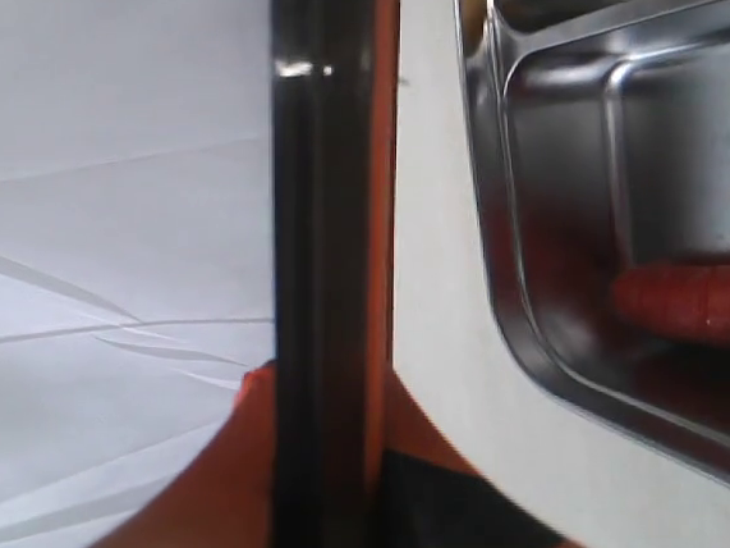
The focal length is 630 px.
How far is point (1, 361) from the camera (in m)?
0.523
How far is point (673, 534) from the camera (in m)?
0.276
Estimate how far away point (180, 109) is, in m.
0.542
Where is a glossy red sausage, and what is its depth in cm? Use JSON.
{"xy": [676, 301], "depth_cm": 21.5}
